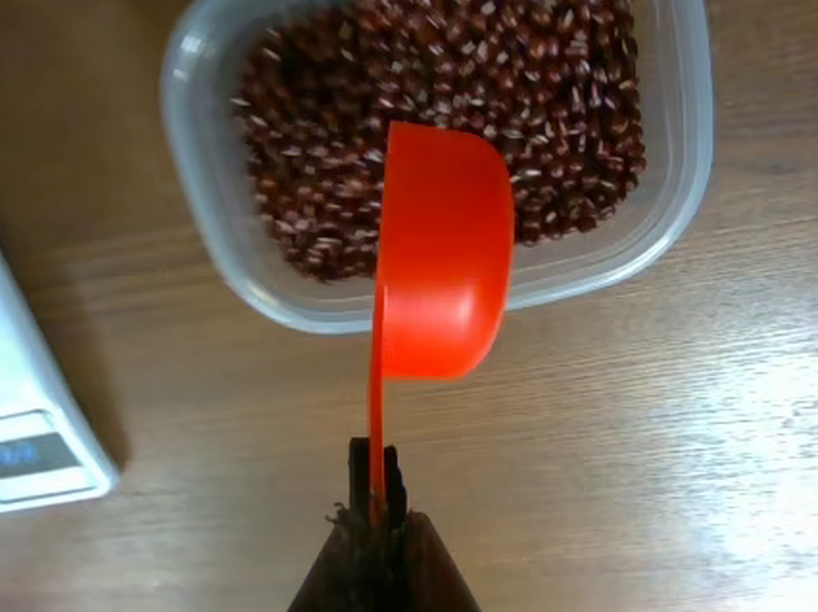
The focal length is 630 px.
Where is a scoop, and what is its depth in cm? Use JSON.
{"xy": [448, 200], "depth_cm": 11.7}
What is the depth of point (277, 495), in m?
0.339
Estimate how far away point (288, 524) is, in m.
0.346
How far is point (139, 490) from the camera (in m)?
0.351
